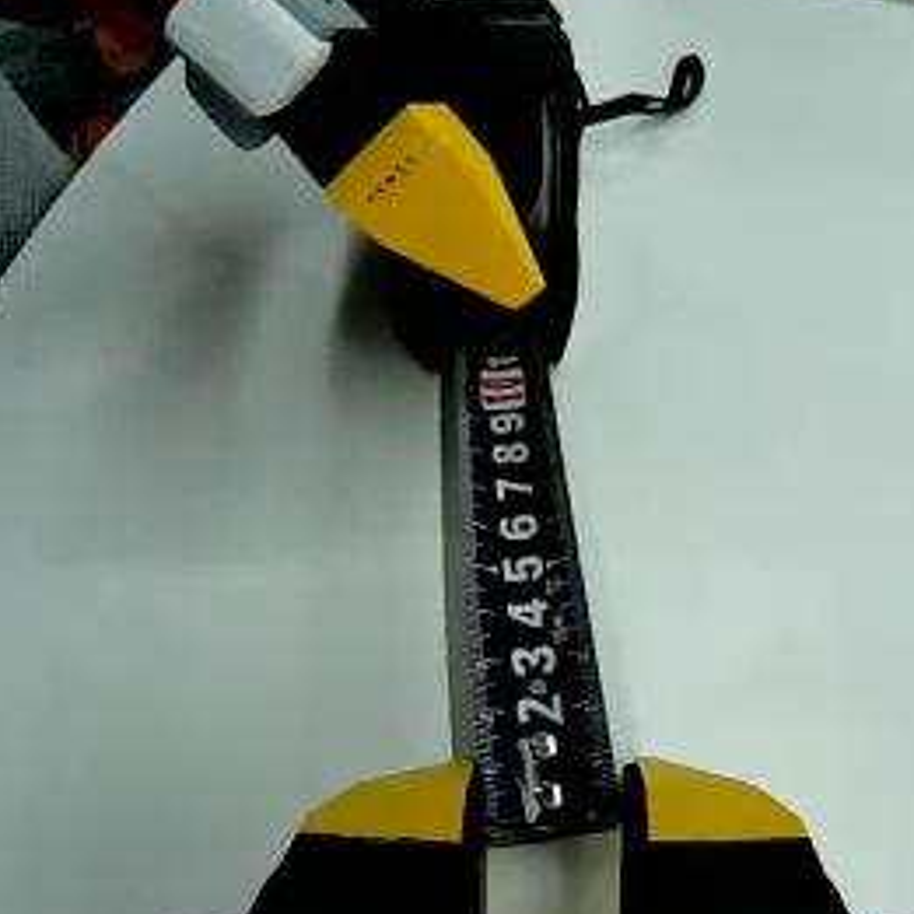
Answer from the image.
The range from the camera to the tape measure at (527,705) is 12 centimetres.
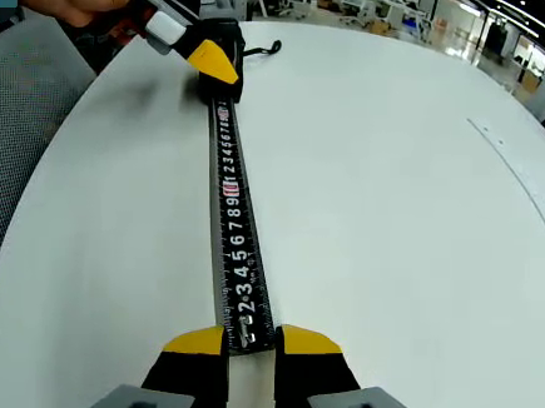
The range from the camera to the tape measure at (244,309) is 11 centimetres.
